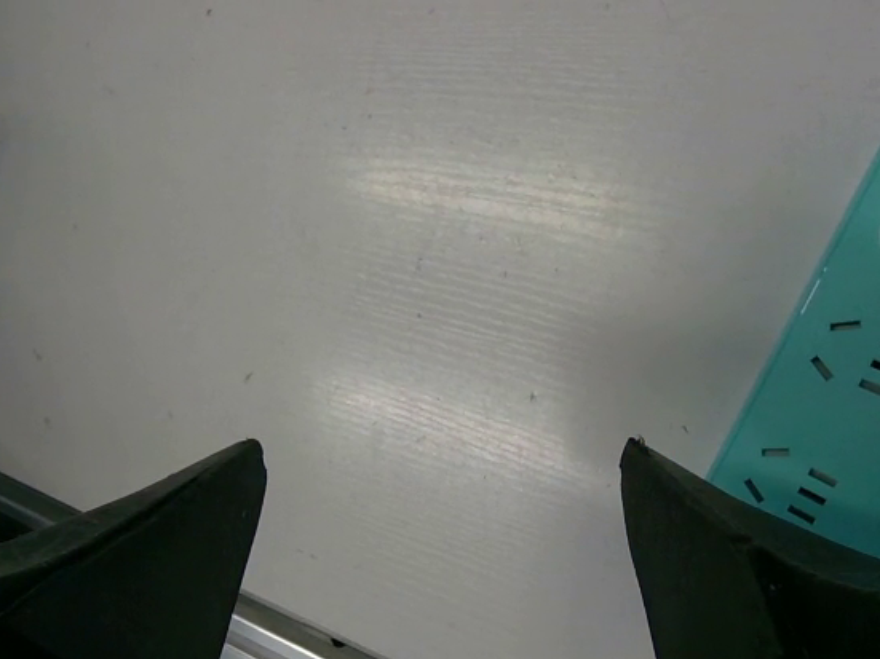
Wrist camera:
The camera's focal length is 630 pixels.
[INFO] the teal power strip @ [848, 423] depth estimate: 178 mm.
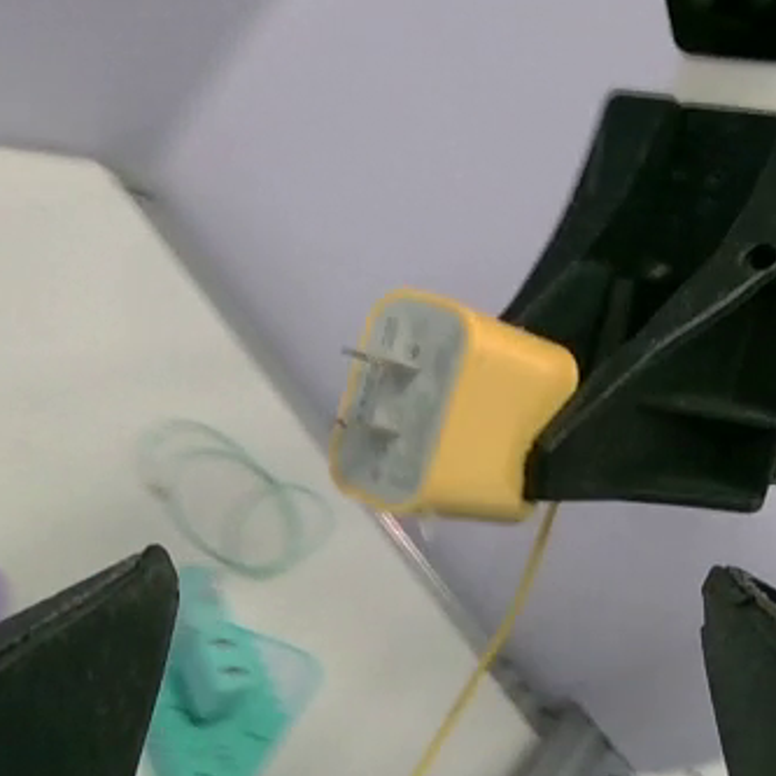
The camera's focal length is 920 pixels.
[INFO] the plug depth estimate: 176 mm.
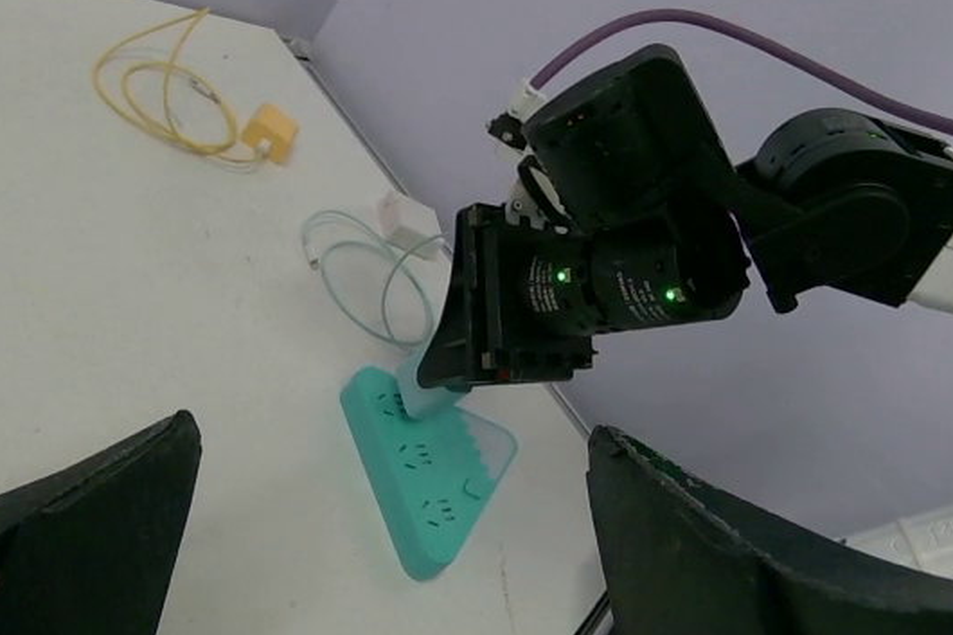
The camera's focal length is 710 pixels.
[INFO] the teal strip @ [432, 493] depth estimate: 470 mm.
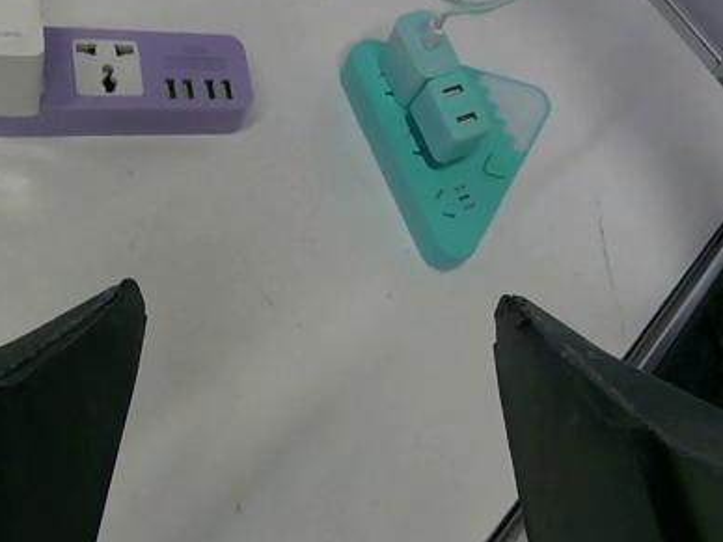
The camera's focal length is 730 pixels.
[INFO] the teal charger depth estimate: 415 mm.
